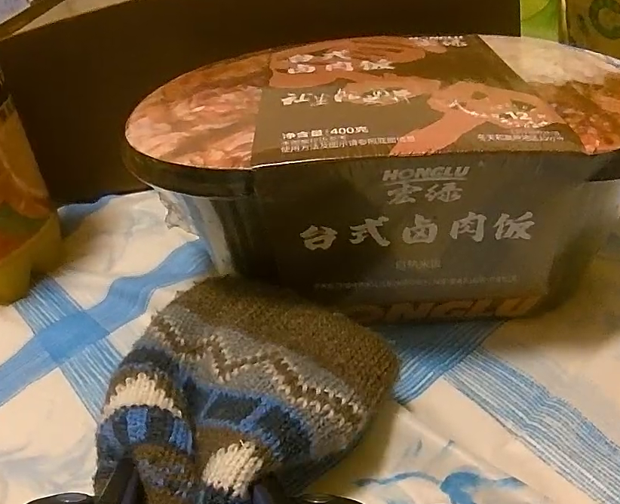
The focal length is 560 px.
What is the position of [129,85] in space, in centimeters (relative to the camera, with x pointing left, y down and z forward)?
(9.8, -9.7, 30.0)

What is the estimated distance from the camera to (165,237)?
297 millimetres

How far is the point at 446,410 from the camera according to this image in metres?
0.188

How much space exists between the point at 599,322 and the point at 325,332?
5.09 inches

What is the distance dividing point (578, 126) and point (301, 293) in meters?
0.116

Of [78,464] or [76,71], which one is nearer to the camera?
[78,464]

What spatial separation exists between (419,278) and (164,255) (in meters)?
0.140

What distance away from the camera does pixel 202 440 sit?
0.128 m

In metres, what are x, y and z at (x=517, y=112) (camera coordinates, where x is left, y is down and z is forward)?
(-0.070, -0.047, 0.175)

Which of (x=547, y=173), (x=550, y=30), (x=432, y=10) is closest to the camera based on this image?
(x=547, y=173)

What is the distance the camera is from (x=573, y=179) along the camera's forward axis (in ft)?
0.534

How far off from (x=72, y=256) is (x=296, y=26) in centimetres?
17.8

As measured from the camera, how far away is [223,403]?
136mm

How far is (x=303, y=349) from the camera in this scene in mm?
151

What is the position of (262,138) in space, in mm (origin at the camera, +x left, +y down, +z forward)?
(14, -36, 174)

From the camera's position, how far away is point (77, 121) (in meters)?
0.311

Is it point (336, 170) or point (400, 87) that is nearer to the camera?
point (336, 170)

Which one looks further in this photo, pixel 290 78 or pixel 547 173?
pixel 290 78

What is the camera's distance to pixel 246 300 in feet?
0.595

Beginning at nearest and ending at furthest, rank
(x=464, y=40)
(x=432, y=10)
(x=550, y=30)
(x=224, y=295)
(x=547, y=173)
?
(x=547, y=173)
(x=224, y=295)
(x=464, y=40)
(x=432, y=10)
(x=550, y=30)

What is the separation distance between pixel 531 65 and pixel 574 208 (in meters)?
0.077

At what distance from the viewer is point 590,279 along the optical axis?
233 mm

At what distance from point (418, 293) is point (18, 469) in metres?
0.166
